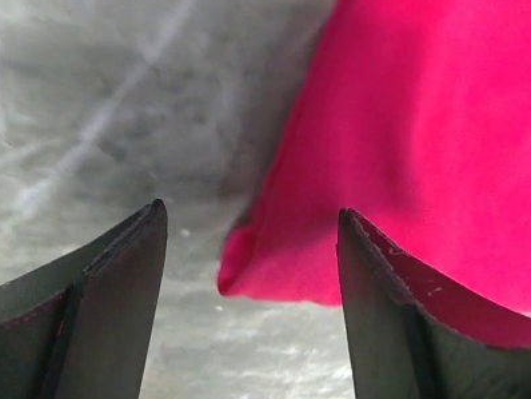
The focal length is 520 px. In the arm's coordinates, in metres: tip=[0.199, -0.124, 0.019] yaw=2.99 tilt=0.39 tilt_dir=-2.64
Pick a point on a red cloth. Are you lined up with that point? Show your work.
Red cloth: pixel (500, 102)
Spot straight below the gripper: (239, 188)
Error right in the picture ≈ 0.081 m
Error up in the picture ≈ 0.021 m
Picture right, in the arm's axes = (cos(yaw), sin(yaw)) = (cos(2.99), sin(2.99)) = (-0.989, 0.151)
Picture up, in the arm's axes = (-sin(yaw), cos(yaw)) = (-0.151, -0.989)
Move = error right × picture right + error up × picture up = 0.081 × (-0.989, 0.151) + 0.021 × (-0.151, -0.989) = (-0.083, -0.009) m
Goal = tip + move = (0.199, -0.124) + (-0.083, -0.009) = (0.116, -0.133) m
Length of the move = √((-0.083)² + (-0.009)²) = 0.083 m
Lined up (within 0.02 m)? 0.083 ≥ 0.02, so no
